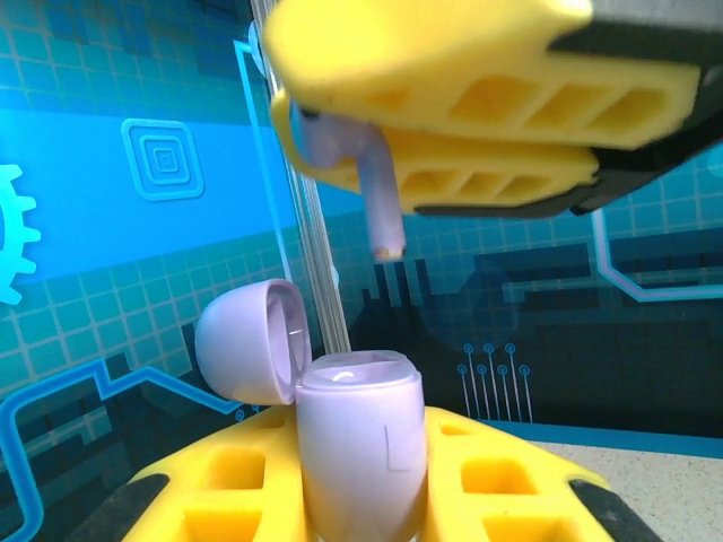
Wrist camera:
Q: How far off is point (22, 394) from whoever took this picture? [millimetres] A rough figure will do.
A: 462
Q: depth from camera for the open lavender charging case at (364, 436)
[millimetres] A rough figure will do.
A: 59
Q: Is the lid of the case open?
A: Yes, the lid of the case is open.
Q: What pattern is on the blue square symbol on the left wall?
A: It has rounded squares nested inside one another.
Q: Which of the lavender earbud at (377, 188) or point (604, 400) is the shorter distance from the camera?
A: lavender earbud at (377, 188)
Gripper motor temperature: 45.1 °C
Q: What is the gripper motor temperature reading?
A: 45.1 °C
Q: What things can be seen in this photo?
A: Yellow gripper fingers, an earbud, an open case, patterned blue walls, a speckled surface
